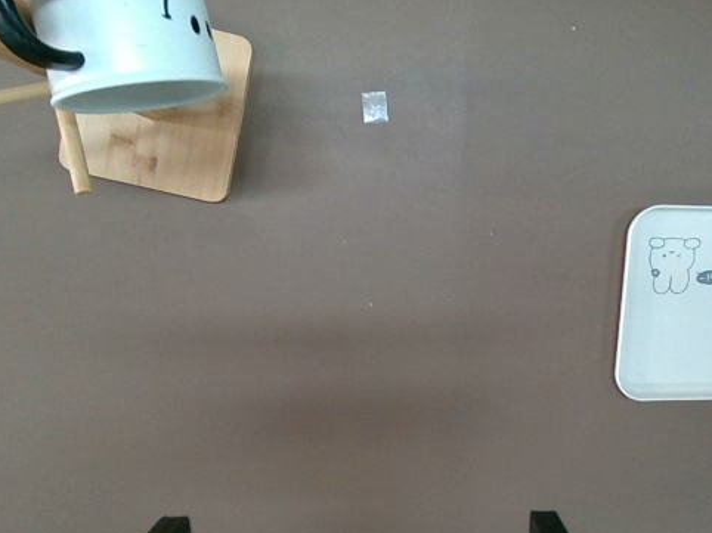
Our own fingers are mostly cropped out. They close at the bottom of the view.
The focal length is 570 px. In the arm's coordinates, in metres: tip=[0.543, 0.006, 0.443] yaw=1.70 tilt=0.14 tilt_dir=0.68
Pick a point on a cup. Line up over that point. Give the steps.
Cup: pixel (124, 45)
Spot straight below the gripper: (359, 283)
Gap right in the image ≈ -0.112 m
Gap up in the image ≈ 0.169 m
Image right, in the arm's axes = (cos(yaw), sin(yaw)) = (cos(1.70), sin(1.70)) = (-0.129, 0.992)
Image up, in the arm's axes = (-sin(yaw), cos(yaw)) = (-0.992, -0.129)
Move = gap right · image right + gap up · image up = -0.112 · (-0.129, 0.992) + 0.169 · (-0.992, -0.129) = (-0.153, -0.133) m
Target = tip + move = (0.543, 0.006) + (-0.153, -0.133) = (0.390, -0.127) m
Distance to move = √((-0.153)² + (-0.133)²) = 0.203 m
Lined up to begin with (within 0.02 m)? 0.203 ≥ 0.02, so no
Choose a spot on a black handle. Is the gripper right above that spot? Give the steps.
Black handle: pixel (33, 46)
Spot straight below the gripper: (359, 283)
Gap right in the image ≈ -0.148 m
Gap up in the image ≈ 0.164 m
Image right, in the arm's axes = (cos(yaw), sin(yaw)) = (cos(1.70), sin(1.70)) = (-0.129, 0.992)
Image up, in the arm's axes = (-sin(yaw), cos(yaw)) = (-0.992, -0.129)
Move = gap right · image right + gap up · image up = -0.148 · (-0.129, 0.992) + 0.164 · (-0.992, -0.129) = (-0.144, -0.168) m
Target = tip + move = (0.543, 0.006) + (-0.144, -0.168) = (0.399, -0.162) m
Distance to move = √((-0.144)² + (-0.168)²) = 0.221 m
Lined up (within 0.02 m)? 0.221 ≥ 0.02, so no
